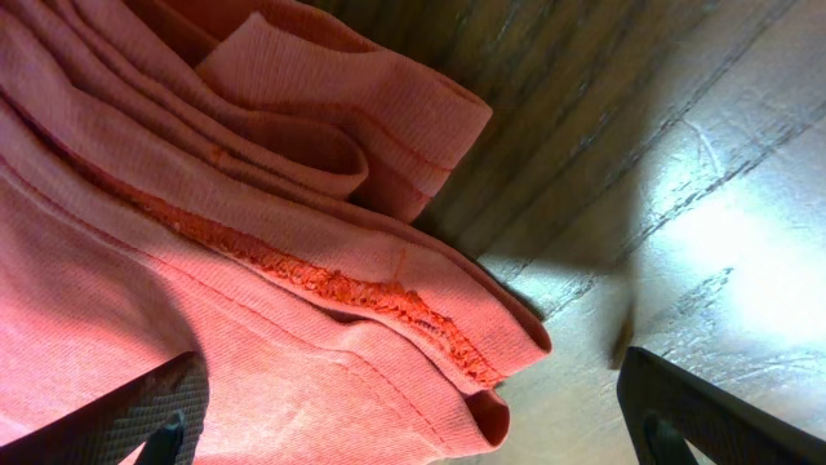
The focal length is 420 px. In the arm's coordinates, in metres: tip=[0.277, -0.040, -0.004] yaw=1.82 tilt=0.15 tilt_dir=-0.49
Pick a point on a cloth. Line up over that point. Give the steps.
Cloth: at (234, 144)
Going straight down, the gripper lands at: (409, 379)
Offset right in the image ≈ -0.023 m
Offset up in the image ≈ 0.060 m
Image right, in the arm's axes = (cos(yaw), sin(yaw)) = (cos(1.82), sin(1.82)) = (-0.247, 0.969)
Image up, in the arm's axes = (-sin(yaw), cos(yaw)) = (-0.969, -0.247)
Move = offset right × image right + offset up × image up = -0.023 × (-0.247, 0.969) + 0.060 × (-0.969, -0.247) = (-0.052, -0.037) m
Goal = tip + move = (0.277, -0.040) + (-0.052, -0.037) = (0.225, -0.077) m
Length of the move = √((-0.052)² + (-0.037)²) = 0.064 m
Lined up before moving (within 0.02 m)? 0.064 ≥ 0.02, so no
